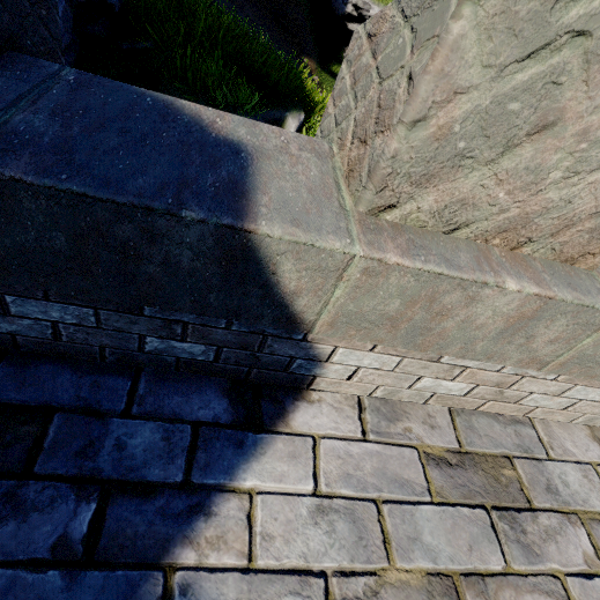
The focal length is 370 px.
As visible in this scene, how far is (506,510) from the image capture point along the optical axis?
6.94 ft

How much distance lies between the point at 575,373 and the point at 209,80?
674 centimetres

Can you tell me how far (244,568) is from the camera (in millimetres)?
1578

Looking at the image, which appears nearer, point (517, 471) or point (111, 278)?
point (111, 278)

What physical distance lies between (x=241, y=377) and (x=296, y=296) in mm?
735

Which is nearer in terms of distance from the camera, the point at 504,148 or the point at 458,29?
the point at 458,29

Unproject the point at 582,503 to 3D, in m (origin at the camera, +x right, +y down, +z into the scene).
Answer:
(1.63, 1.17, 2.31)

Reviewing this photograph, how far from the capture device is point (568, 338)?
190 cm

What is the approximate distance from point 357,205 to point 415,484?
1.49 meters

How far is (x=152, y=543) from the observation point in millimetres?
1516

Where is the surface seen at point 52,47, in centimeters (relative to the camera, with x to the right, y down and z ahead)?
(-139, -141, 193)

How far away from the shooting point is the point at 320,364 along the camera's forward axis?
6.57 ft

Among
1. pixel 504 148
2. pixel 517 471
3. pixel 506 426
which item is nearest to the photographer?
pixel 504 148

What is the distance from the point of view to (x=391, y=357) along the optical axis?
1.98 metres

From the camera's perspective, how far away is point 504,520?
207 cm

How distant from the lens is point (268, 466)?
184 cm

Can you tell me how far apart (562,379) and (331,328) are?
1489 mm

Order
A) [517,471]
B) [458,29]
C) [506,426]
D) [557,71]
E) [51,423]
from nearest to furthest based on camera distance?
[458,29]
[557,71]
[51,423]
[517,471]
[506,426]

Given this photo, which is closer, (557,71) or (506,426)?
(557,71)

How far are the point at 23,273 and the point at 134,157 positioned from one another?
2.06ft

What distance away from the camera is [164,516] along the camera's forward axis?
1.59m

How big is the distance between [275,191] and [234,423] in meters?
1.19

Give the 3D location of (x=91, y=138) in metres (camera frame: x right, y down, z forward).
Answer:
(-0.80, -0.62, 1.34)
